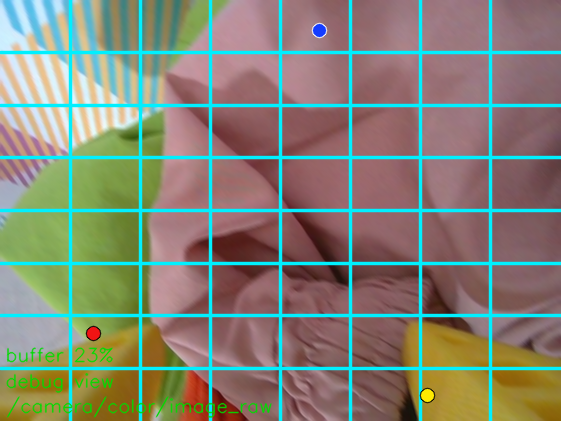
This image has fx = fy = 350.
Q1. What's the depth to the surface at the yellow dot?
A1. Estimated at 8.0 cm.

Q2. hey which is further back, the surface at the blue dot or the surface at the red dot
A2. Probably the surface at the red dot.

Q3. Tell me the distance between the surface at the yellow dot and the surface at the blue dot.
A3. approx 10.1 cm

